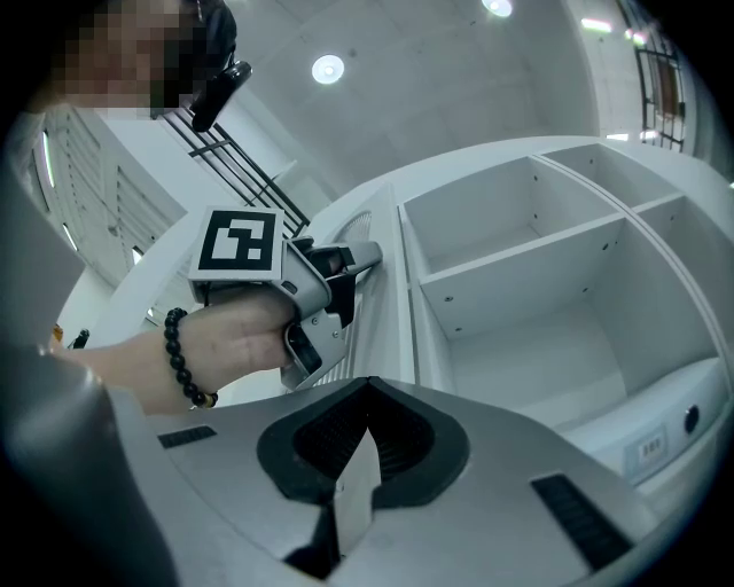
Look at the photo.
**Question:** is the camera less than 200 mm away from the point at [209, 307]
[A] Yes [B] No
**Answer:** A

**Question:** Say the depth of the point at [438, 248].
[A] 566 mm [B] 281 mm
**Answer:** A

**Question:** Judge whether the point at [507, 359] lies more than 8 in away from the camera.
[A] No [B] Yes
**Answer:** B

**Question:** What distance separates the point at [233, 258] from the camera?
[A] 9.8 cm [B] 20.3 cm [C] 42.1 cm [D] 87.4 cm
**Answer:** A

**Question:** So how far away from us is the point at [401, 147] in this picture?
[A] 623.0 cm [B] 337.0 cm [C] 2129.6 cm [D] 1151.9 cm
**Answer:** B

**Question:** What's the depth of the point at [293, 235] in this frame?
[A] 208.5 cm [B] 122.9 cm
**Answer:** A

